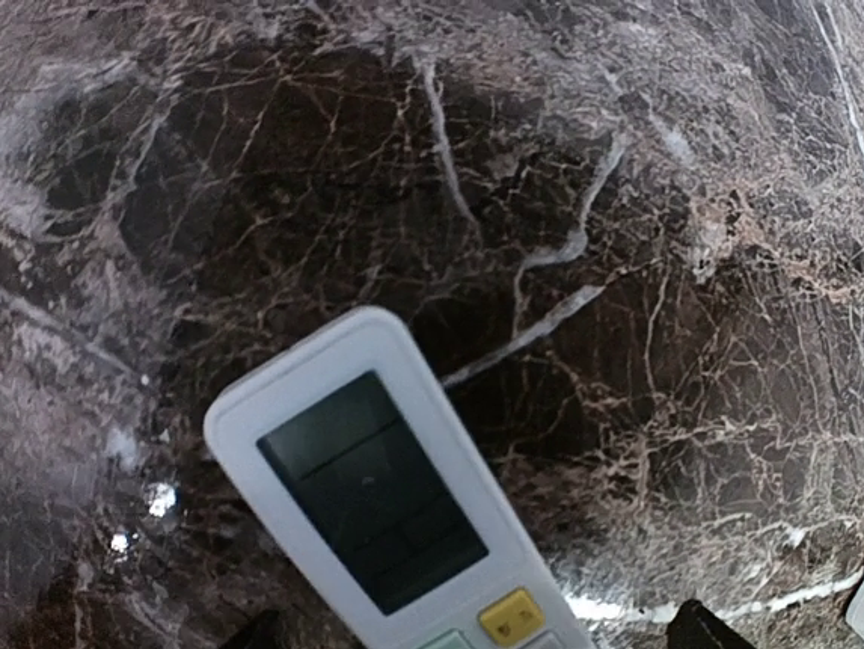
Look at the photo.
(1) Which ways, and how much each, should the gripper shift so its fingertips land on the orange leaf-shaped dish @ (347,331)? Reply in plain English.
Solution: I can't spot any orange leaf-shaped dish.
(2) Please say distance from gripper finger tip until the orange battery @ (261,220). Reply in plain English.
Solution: I can't tell, because I don't see any orange battery.
(3) Where in the image can you see a remote?
Solution: (394,515)
